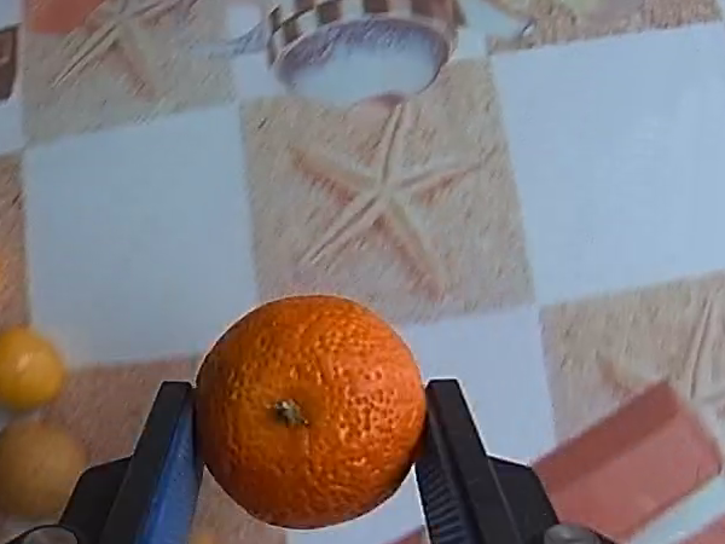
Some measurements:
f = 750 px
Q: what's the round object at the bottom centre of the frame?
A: It's a mandarin.
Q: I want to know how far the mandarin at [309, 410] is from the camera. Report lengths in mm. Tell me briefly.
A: The estimated depth of the mandarin at [309, 410] from the camera is 100 mm.
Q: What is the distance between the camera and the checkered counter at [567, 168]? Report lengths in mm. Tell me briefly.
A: Relative to the camera, the checkered counter at [567, 168] sits at a depth of 174 mm.
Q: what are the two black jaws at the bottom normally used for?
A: gripping and holding objects
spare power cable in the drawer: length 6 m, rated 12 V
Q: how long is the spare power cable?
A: 6 m
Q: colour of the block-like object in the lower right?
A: pinkish red
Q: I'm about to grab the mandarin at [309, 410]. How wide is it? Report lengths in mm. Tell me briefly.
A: From the image, the width of the mandarin at [309, 410] is estimated at 33 mm.
